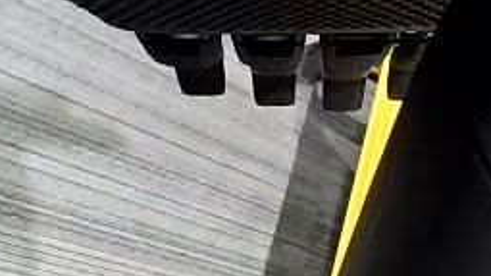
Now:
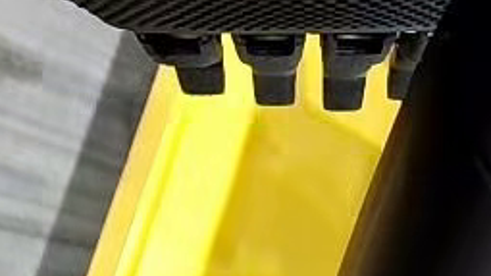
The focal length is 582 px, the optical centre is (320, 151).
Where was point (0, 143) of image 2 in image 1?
out of view
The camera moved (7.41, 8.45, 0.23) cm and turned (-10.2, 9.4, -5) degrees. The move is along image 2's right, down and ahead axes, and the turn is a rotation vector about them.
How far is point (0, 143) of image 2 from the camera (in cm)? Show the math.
In image 1: out of view, so can't triangulate
Depth by eye ≈ 63.3 cm
